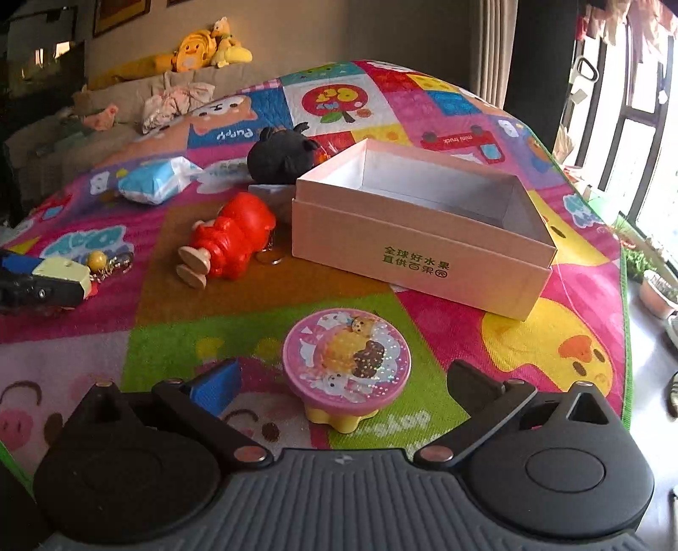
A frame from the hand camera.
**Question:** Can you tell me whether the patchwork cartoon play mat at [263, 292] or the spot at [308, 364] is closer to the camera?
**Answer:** The spot at [308, 364]

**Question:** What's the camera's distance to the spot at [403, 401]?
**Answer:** 16.0 centimeters

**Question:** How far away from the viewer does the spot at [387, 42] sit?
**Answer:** 111.3 centimeters

